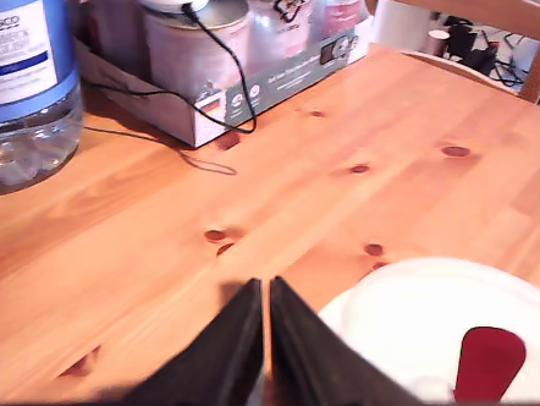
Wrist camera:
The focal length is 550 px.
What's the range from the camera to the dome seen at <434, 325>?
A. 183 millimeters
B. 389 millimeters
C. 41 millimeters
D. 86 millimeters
B
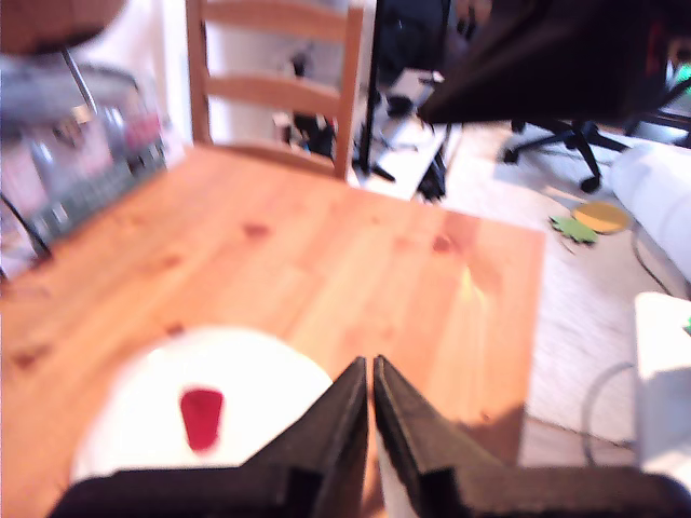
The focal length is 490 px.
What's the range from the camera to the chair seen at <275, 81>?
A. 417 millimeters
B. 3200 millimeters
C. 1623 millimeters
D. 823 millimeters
D
